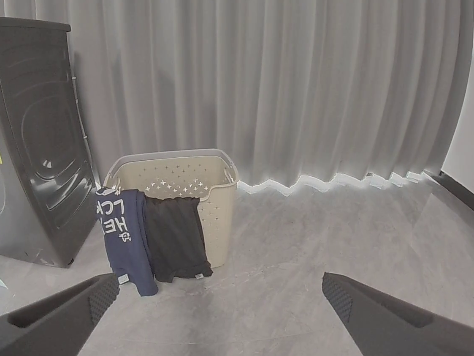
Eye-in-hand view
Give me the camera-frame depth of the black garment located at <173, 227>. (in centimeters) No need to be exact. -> Looks like 55 cm.
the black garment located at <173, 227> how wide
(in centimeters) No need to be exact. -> Best guess: 15 cm.
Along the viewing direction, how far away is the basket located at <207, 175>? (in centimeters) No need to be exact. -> About 82 cm from the camera.
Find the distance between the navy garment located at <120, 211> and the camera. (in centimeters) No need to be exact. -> 51 cm or so.
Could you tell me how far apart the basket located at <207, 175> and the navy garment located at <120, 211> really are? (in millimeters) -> Around 376 mm.
